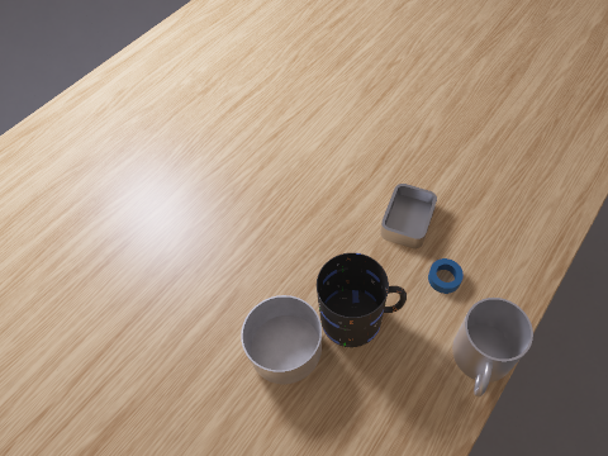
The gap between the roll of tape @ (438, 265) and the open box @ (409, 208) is 0.041m.
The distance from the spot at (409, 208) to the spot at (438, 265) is 0.124m.
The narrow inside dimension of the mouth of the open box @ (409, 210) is 0.063m.
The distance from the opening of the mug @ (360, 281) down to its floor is 0.113m.
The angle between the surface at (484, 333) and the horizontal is 0 degrees.
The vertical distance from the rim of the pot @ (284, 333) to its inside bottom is 0.061m.
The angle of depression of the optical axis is 58 degrees.
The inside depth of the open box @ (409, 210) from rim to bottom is 0.026m.
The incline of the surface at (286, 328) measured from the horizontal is 0 degrees.
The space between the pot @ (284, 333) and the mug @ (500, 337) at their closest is 0.191m.
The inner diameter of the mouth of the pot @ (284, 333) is 0.106m.
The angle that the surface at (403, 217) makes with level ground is 0 degrees.
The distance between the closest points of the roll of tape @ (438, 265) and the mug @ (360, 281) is 0.075m.
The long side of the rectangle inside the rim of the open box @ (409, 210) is 0.090m.
